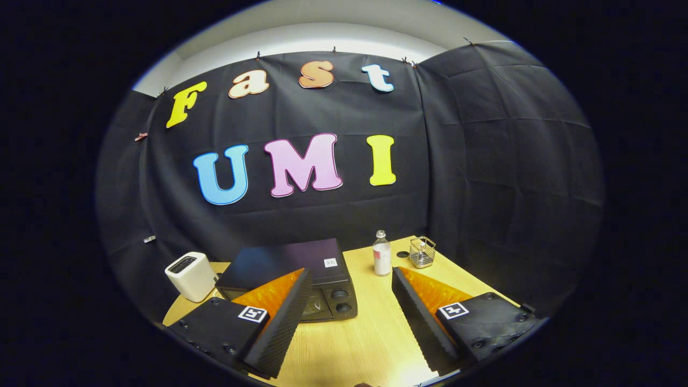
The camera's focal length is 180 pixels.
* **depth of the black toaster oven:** 0.445 metres.
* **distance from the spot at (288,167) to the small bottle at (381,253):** 0.635 metres.
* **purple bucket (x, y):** No purple bucket visible.
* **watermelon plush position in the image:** Not visible.
